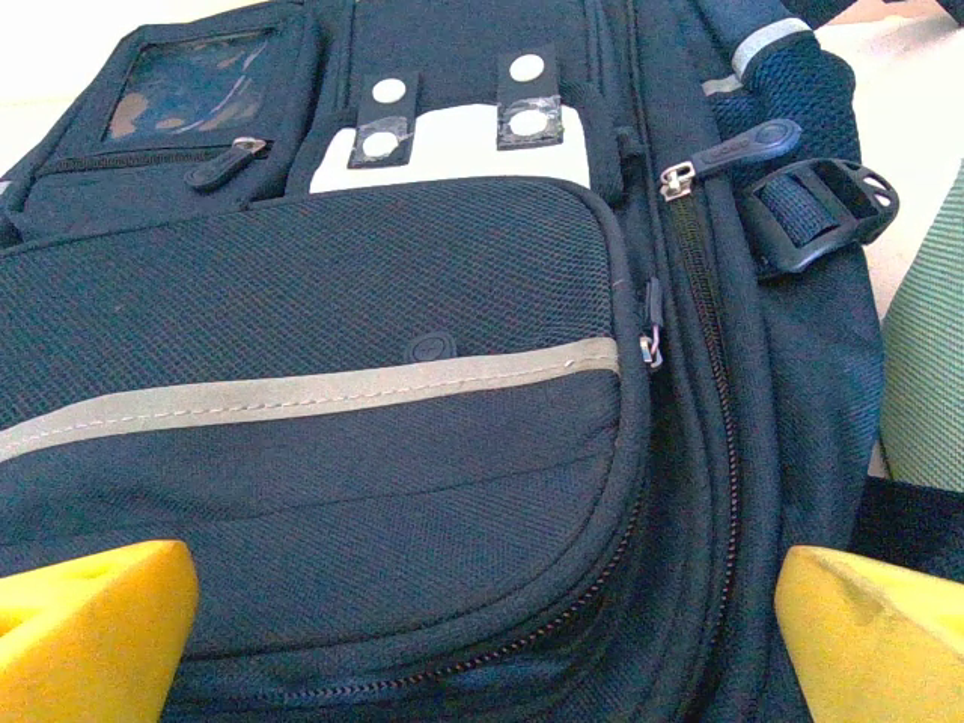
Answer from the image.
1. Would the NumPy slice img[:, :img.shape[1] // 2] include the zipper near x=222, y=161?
yes
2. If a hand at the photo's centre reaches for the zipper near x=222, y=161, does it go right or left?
left
